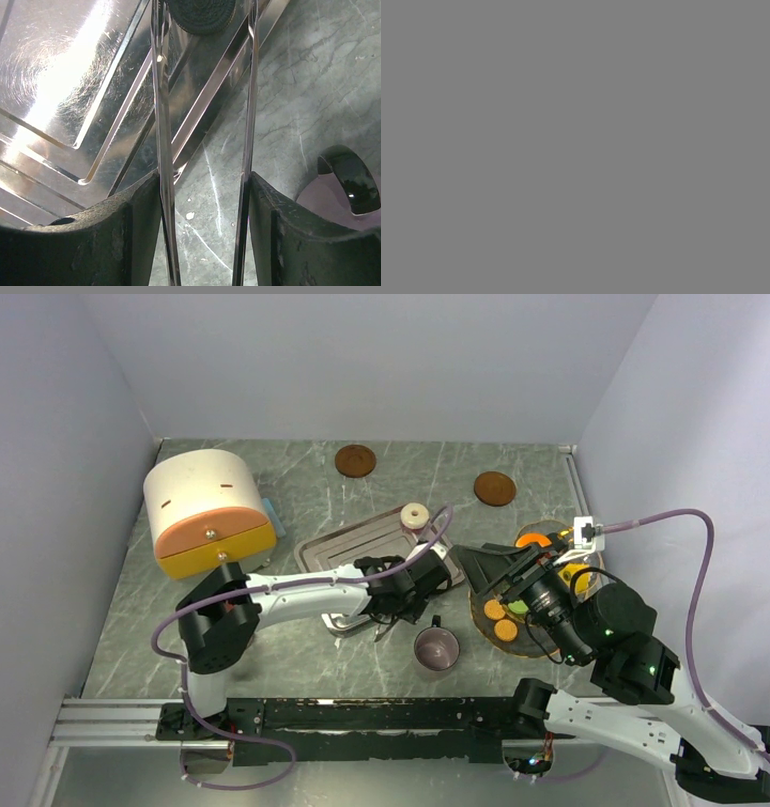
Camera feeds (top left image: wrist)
Please estimate the fingertips' distance from the steel tray seen at (42, 78). [cm] Roughly is fine. Number only.
=> 16
Please estimate the fingertips' distance from the black treat seen at (201, 12). [cm] Roughly is fine. Number only.
=> 11
Please estimate the fingertips' distance from the mug seen at (348, 185). [cm] Roughly is fine. Number only.
=> 8
